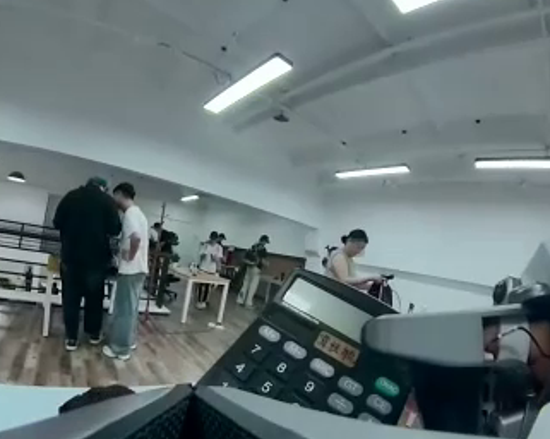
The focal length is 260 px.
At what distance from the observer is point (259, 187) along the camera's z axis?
4908mm

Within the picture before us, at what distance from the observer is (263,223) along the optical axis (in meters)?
6.842

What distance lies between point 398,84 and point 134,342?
4.109 metres

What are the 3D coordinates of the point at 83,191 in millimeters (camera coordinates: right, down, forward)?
(-1575, -297, 1787)

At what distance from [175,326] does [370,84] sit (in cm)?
399.3

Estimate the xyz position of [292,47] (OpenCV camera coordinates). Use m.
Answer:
(0.281, -1.926, 2.794)

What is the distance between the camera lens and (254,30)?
2.591 meters

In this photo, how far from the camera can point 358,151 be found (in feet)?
15.427

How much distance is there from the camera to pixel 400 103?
3.343m

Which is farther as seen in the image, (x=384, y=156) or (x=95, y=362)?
(x=384, y=156)

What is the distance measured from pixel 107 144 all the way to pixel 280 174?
3237 mm

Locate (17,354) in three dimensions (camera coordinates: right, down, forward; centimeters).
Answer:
(-201.1, 105.7, 121.2)

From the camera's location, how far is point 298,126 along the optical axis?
14.051ft

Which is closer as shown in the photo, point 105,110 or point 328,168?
point 105,110

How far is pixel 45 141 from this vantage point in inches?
95.65

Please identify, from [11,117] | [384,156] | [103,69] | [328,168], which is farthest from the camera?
[328,168]

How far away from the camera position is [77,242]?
1.729 metres

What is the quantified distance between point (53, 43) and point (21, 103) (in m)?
0.931

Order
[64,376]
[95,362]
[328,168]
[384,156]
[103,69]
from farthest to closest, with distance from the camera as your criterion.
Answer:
[328,168] → [384,156] → [103,69] → [95,362] → [64,376]

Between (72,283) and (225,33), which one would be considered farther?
(225,33)

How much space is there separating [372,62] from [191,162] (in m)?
2.790

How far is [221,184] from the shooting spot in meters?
4.346

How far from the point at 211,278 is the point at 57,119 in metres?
3.202
